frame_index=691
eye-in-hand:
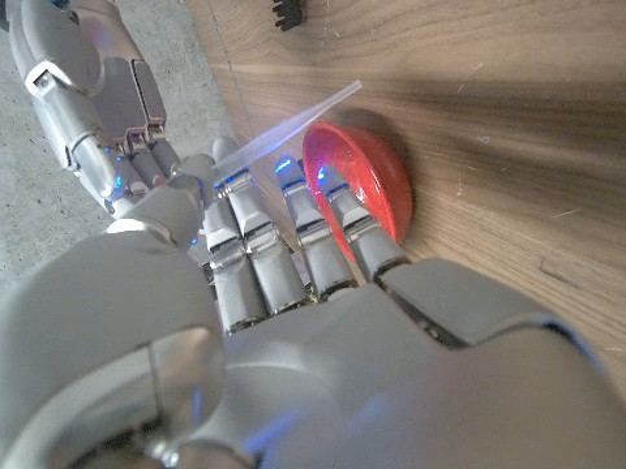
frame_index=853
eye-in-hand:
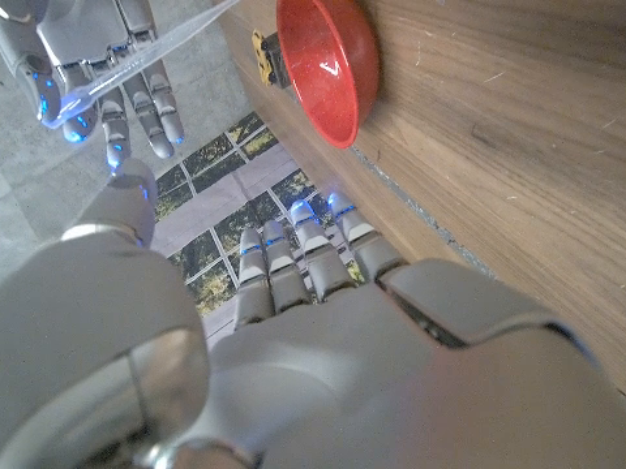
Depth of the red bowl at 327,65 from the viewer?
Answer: Looks like 37.0 centimeters.
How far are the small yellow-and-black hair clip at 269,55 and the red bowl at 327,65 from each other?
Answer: roughly 10.9 centimeters
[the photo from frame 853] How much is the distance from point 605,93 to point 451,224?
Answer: Just about 18.2 centimeters.
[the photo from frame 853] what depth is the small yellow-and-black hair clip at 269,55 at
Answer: The small yellow-and-black hair clip at 269,55 sits about 42.5 centimeters away.
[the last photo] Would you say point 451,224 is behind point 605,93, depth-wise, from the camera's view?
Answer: yes
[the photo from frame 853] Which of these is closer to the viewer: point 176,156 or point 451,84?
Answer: Closer: point 451,84
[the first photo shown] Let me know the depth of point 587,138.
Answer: The camera is 16.6 centimeters from point 587,138.
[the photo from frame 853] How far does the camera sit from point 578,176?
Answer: That's 20.0 centimeters.
